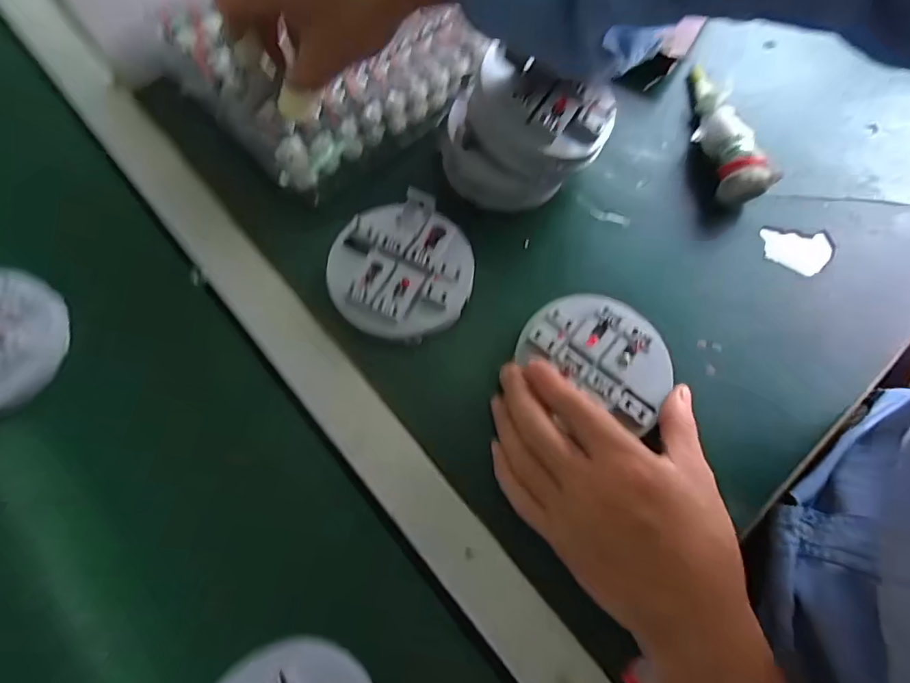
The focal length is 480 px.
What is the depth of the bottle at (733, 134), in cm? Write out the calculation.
Edge pixels: (689, 71), (766, 190)
Physical size ≈ 11.7 cm
Size in pixels = √((766 - 689)² + (190 - 71)²) = 142 px
Distance from the camera = focal length × physical size / size in pixels = 480 × 11.7 / 142 = 39.5 cm
